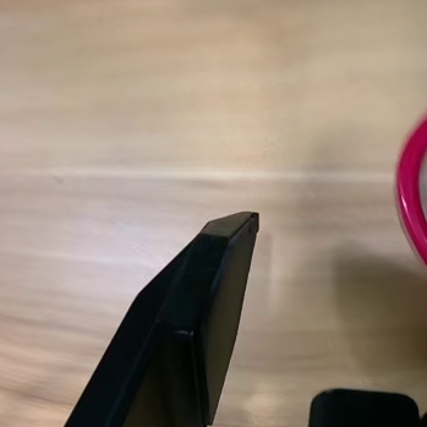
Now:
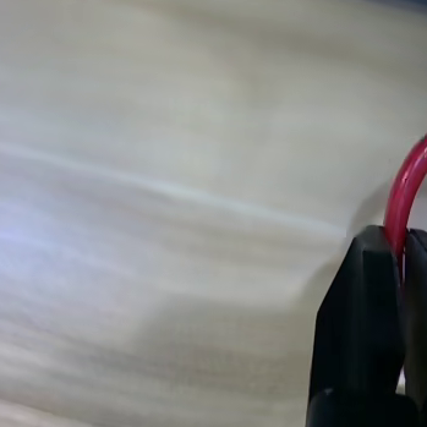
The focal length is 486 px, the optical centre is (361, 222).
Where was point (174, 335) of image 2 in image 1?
[260, 319]
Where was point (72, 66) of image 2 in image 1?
[106, 72]
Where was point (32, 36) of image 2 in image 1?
[65, 53]
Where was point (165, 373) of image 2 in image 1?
[260, 359]
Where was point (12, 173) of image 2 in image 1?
[79, 191]
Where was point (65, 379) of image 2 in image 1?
hidden
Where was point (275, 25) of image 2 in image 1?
out of view
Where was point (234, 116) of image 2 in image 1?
[268, 77]
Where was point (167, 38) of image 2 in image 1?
[184, 15]
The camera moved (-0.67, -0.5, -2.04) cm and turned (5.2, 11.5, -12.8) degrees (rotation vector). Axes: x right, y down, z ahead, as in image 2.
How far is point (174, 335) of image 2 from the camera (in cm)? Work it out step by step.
Same point in image 1: (260, 319)
Lens distortion: small
With the camera's turn undone = (260, 319) rotated by (-5.2, -11.5, 12.8) degrees = (123, 335)
Parallax in x = 123 - 174 = -51 px
Pixels from centre = 123 - 361 = -238 px
Depth = (focal length × move right - pixels from centre × move ahead) / parallax = (486 × (-0.67) - (-238) × (-2.04)) / (-51) = (-325.62 - 485.52) / (-51) = -811.14 / (-51) = 15.9 cm
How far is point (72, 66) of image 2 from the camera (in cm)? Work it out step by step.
Same point in image 1: (106, 72)
Lens distortion: small
With the camera's turn undone = (106, 72) rotated by (-5.2, -11.5, 12.8) degrees = (18, 34)
Parallax in x = 18 - 72 = -54 px
Pixels from centre = 18 - 361 = -343 px
Depth = (focal length × move right - pixels from centre × move ahead) / parallax = (486 × (-0.67) - (-343) × (-2.04)) / (-54) = (-325.62 - 699.72) / (-54) = -1025.34 / (-54) = 19.0 cm
